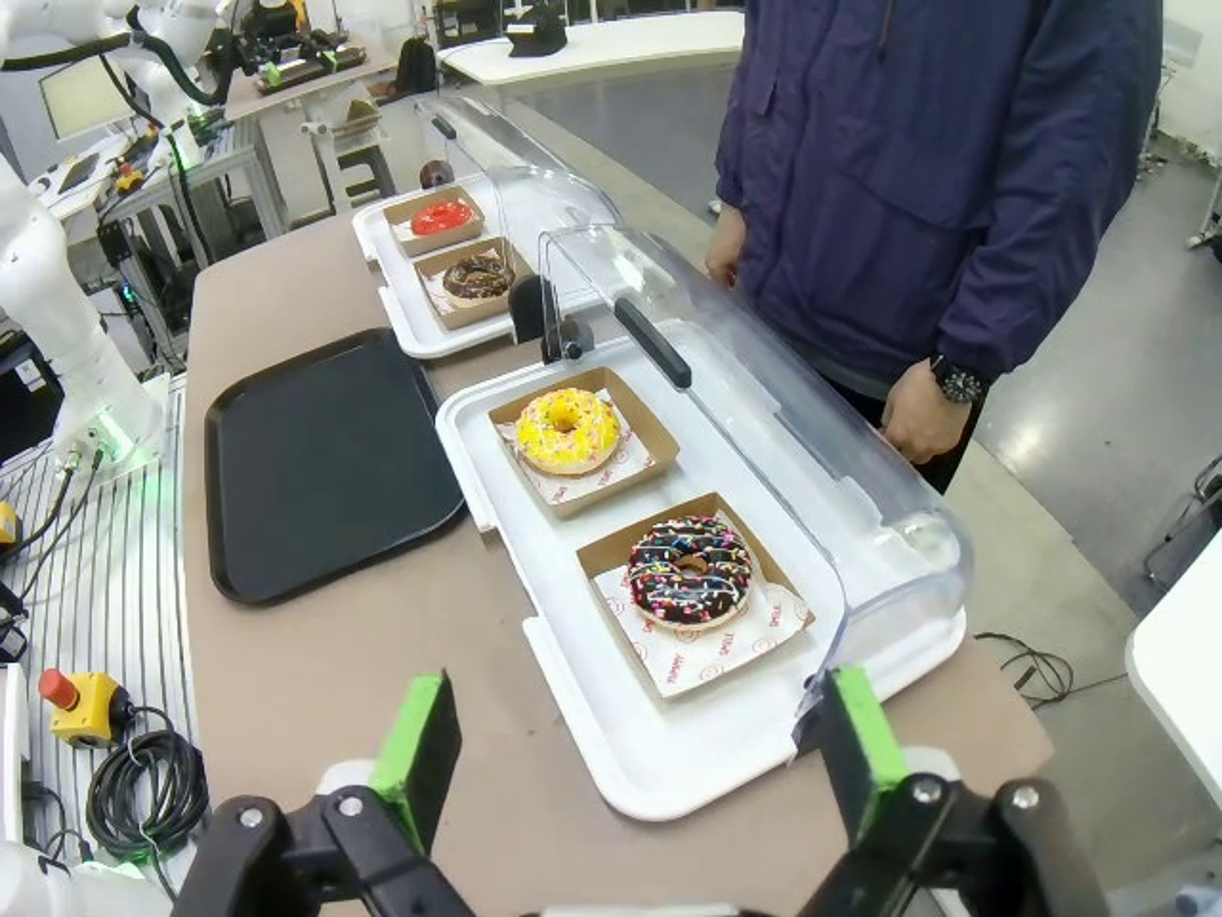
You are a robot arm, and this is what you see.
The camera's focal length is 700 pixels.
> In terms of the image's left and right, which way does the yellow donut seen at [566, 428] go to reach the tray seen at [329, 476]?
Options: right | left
left
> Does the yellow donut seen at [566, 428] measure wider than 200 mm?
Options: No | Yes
No
